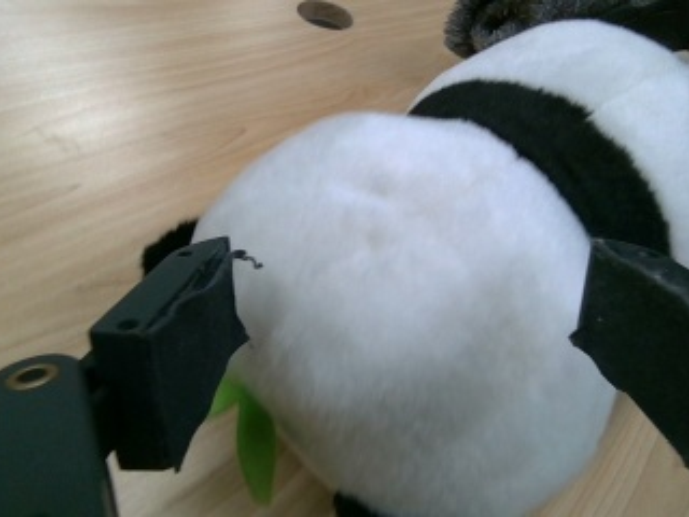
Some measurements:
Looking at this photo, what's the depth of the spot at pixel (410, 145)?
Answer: 142 millimeters
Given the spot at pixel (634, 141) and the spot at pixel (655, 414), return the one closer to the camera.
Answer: The spot at pixel (655, 414)
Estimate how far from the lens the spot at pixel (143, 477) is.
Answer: 166 millimeters
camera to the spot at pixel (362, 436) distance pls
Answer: 126 millimeters
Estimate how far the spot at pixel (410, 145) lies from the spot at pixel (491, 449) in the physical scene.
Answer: 91 millimeters
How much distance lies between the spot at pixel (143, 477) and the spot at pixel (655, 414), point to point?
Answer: 161 millimeters
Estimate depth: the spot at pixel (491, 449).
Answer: 126 millimeters
